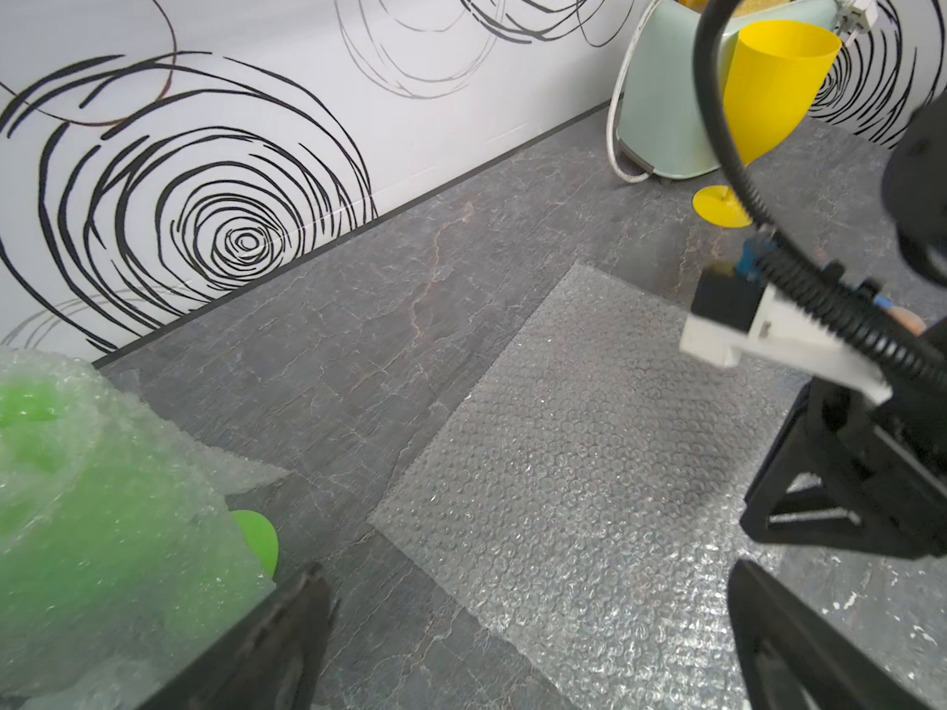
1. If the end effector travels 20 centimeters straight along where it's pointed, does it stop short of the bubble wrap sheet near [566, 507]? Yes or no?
No.
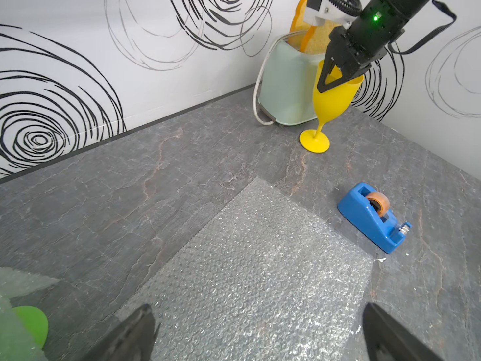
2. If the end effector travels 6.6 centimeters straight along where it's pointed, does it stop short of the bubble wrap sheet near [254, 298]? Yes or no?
Yes.
